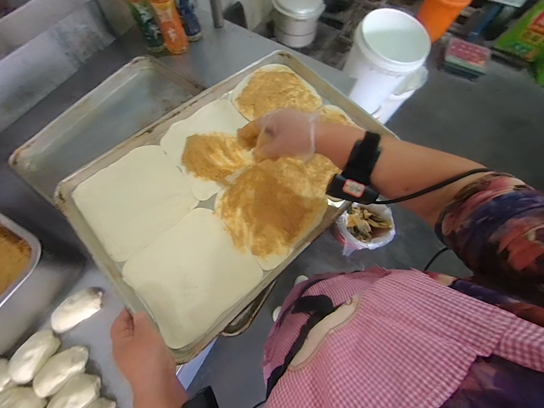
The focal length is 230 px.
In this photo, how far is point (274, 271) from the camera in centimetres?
39.4

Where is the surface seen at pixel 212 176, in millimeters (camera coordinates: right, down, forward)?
(-121, -55, 468)

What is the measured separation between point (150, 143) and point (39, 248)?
0.272 m

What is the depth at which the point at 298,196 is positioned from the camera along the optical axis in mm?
463

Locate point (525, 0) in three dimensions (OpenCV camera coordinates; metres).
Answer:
(1.863, -1.495, 1.683)

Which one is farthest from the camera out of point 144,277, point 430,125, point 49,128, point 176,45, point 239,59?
point 430,125

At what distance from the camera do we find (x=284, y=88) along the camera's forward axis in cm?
56.1

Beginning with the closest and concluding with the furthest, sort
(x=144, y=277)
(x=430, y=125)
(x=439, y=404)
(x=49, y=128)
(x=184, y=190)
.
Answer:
(x=439, y=404) → (x=144, y=277) → (x=184, y=190) → (x=49, y=128) → (x=430, y=125)

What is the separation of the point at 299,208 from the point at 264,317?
0.919 m

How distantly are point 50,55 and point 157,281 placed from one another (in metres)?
0.804

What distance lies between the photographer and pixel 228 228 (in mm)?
438

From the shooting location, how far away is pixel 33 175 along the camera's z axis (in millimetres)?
504

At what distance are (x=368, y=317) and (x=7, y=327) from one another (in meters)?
0.661

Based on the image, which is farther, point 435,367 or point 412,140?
point 412,140

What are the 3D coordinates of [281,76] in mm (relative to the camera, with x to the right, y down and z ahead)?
(25, -320, 578)

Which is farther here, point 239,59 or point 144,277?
point 239,59

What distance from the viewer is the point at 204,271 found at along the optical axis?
1.348 feet

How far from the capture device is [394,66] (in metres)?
0.964

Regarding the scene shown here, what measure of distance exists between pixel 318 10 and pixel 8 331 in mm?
1694

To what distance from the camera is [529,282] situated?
19.3 cm

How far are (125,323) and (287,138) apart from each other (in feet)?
1.217

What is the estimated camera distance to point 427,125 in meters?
1.684

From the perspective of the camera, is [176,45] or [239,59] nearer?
[176,45]
